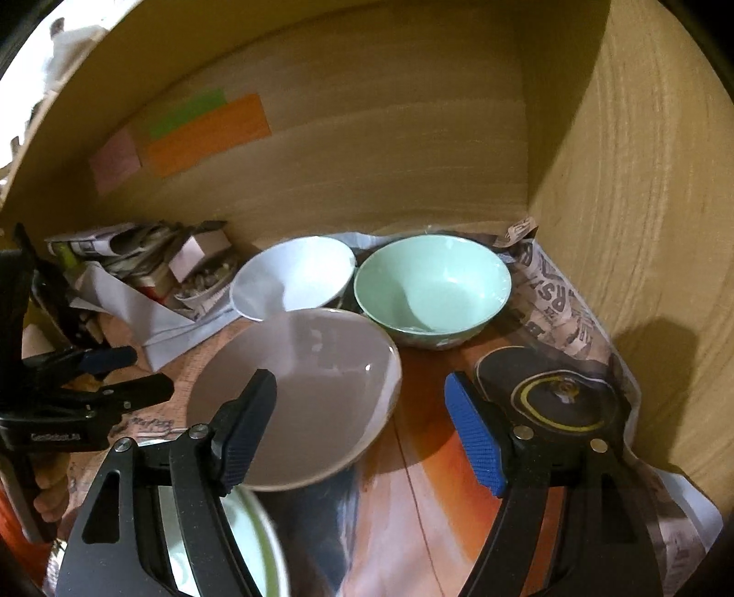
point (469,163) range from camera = 29.3 centimetres.
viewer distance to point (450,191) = 32.1 centimetres.
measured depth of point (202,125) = 27.9 centimetres.
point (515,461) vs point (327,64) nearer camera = Point (515,461).
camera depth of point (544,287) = 27.8 centimetres.
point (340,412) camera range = 21.1 centimetres.
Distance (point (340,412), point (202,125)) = 38.2 centimetres.
